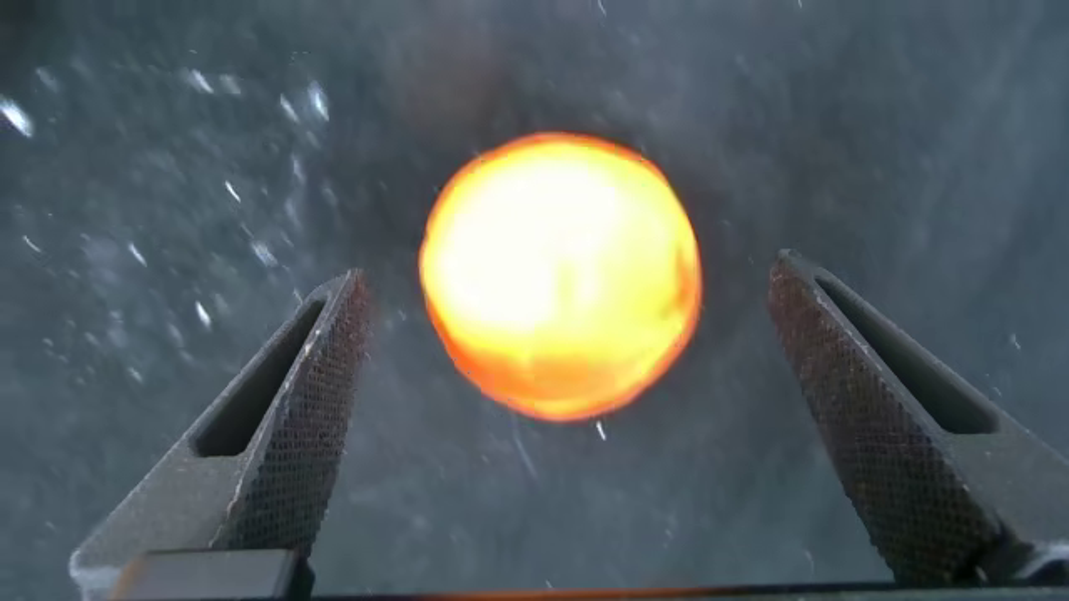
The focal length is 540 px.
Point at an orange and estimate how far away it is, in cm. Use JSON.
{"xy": [560, 274], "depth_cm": 11.0}
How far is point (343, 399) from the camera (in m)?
0.105
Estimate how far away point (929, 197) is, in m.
0.180
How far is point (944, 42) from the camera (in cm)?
17.4
